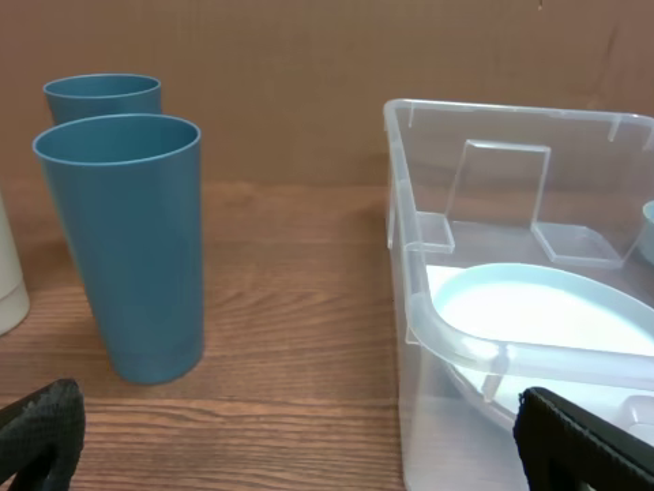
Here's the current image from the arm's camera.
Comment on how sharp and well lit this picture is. The picture is fairly sharp and evenly lit, with a few bright reflections.
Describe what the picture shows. Two blue cups stand on a wooden surface to the left of a clear plastic bin holding a pale, rounded dish, with black gripper fingers at the bottom corners.
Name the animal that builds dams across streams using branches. The beaver
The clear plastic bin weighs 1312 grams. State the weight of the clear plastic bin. 1312 grams
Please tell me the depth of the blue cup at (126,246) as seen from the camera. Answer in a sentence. The blue cup at (126,246) sits 0.232 metres from the camera.
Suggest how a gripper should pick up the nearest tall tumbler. Grip its sides gently, keeping it upright.
